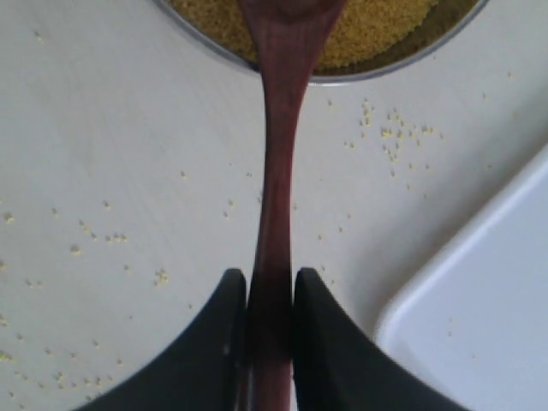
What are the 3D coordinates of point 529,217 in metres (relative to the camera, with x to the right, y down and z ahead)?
(0.144, 0.017, 0.238)

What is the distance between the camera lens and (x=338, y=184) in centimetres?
20.9

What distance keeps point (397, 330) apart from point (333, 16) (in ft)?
0.574

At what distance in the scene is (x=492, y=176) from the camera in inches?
9.02

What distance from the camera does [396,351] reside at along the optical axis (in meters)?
0.230

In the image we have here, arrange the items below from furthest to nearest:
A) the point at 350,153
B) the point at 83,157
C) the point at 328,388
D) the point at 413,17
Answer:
the point at 350,153 > the point at 83,157 > the point at 413,17 > the point at 328,388

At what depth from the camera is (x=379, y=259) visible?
222 millimetres

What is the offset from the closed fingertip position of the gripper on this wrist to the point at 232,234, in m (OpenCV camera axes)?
(-0.018, -0.010, 0.081)

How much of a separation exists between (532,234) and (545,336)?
0.068 m

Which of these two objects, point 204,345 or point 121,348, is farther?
point 121,348

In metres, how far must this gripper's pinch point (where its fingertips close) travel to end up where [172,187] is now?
0.089

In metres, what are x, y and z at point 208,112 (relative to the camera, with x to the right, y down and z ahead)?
(-0.028, -0.033, 0.187)

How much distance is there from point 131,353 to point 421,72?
0.194 metres

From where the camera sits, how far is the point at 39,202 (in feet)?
0.584

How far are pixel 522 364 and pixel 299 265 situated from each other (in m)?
0.160

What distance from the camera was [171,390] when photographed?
0.063 m

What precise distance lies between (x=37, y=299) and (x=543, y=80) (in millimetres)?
270

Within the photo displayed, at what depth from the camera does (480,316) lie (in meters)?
0.243

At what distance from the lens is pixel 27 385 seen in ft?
0.625

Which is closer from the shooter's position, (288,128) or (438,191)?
(288,128)

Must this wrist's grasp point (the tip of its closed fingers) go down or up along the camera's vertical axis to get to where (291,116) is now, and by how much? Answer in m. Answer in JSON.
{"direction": "up", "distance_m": 0.051}

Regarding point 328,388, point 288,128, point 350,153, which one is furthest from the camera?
point 350,153

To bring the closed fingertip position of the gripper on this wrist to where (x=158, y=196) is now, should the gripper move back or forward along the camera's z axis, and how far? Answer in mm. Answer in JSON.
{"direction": "forward", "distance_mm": 69}

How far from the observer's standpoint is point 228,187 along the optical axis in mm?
196

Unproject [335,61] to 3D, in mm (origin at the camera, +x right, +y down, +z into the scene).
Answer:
(23, -45, 152)

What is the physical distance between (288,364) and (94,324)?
0.126 meters

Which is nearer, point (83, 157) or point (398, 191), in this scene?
point (83, 157)
